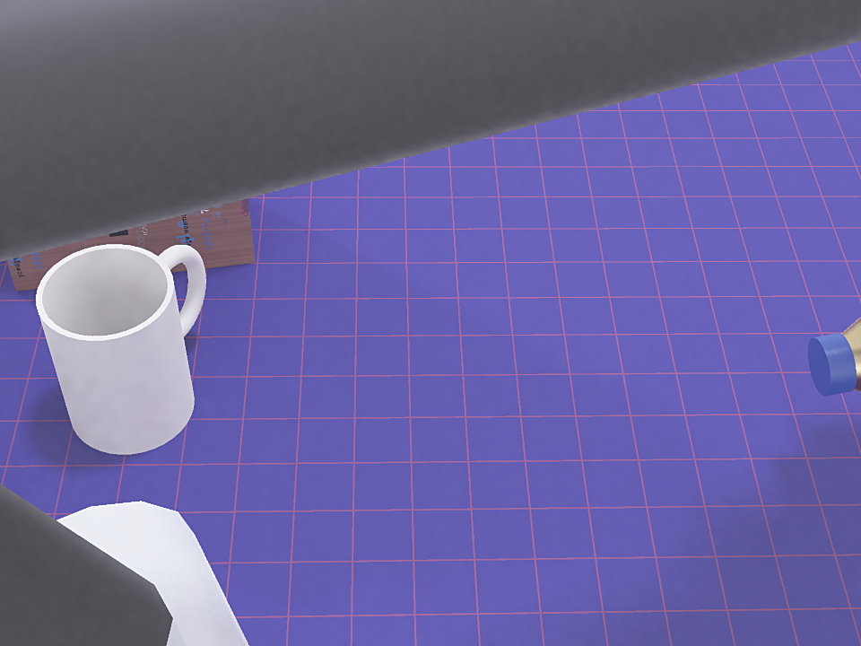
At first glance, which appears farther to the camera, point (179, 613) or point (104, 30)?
point (179, 613)

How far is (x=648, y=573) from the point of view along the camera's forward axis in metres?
0.637

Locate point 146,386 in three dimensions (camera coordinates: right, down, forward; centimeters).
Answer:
(-14.7, 3.3, 64.8)

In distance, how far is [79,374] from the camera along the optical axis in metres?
0.636

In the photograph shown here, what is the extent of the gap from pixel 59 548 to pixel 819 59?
74.5 centimetres

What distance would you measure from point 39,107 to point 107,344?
380 mm

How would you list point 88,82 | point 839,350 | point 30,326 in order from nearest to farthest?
point 88,82 → point 839,350 → point 30,326

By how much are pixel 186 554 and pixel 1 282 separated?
35.5 cm

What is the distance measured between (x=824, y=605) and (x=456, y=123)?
41.9cm

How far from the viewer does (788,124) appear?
89.4 cm

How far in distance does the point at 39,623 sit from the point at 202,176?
16.7cm

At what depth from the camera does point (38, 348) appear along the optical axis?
2.401 ft

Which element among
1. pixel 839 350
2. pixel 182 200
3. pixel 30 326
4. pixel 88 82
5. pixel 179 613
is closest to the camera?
pixel 88 82

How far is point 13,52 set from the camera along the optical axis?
0.810 ft

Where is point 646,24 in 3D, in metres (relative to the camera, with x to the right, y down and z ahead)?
(0.054, -0.075, 0.313)

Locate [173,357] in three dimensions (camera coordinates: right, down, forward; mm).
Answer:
(-134, 18, 655)

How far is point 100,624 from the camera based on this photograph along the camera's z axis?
1.305 ft

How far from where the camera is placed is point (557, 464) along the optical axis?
68.3cm

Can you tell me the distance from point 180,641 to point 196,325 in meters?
0.333

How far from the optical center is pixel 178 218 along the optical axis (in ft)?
2.446

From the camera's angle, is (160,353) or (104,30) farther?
(160,353)

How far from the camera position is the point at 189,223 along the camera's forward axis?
0.750 m
